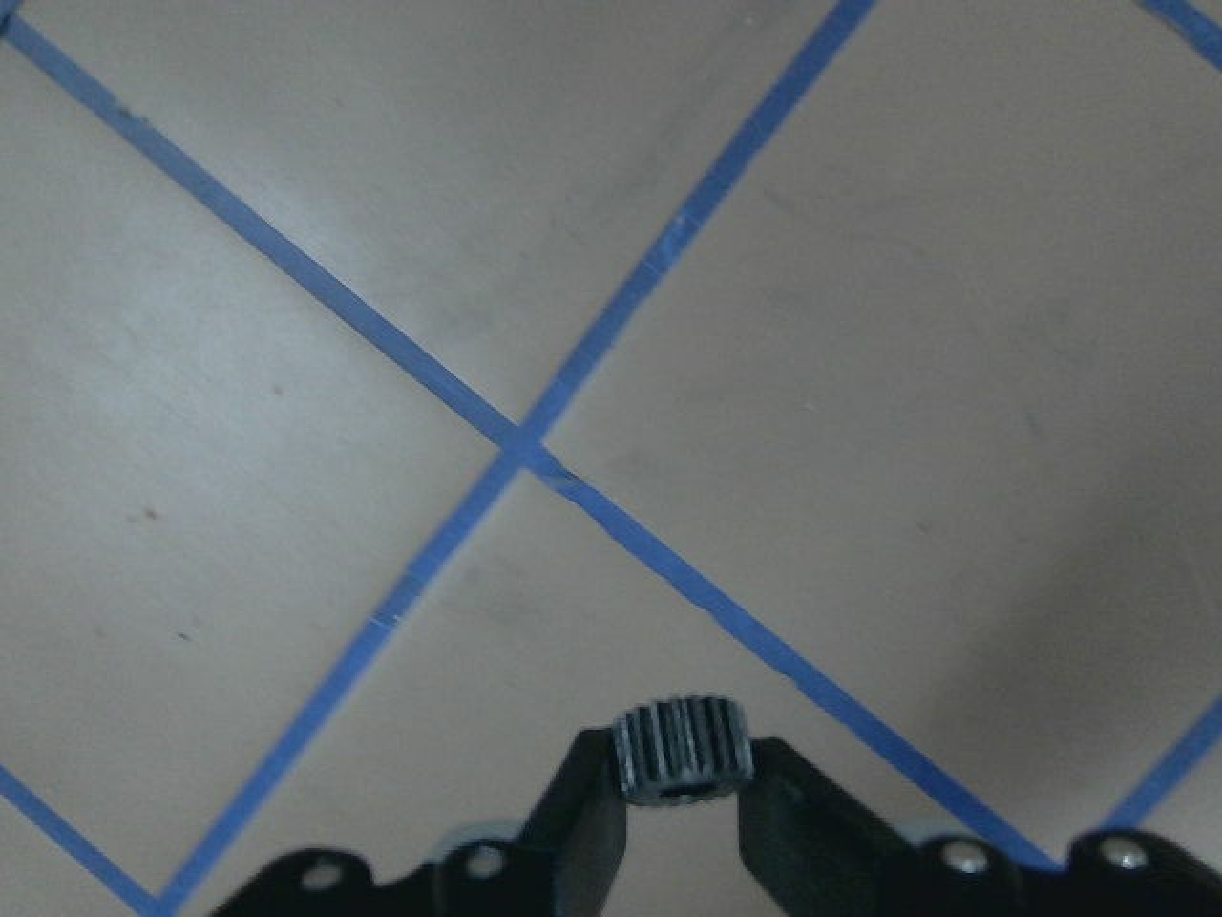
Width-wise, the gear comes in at 22 millimeters.
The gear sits 136 millimeters from the camera.
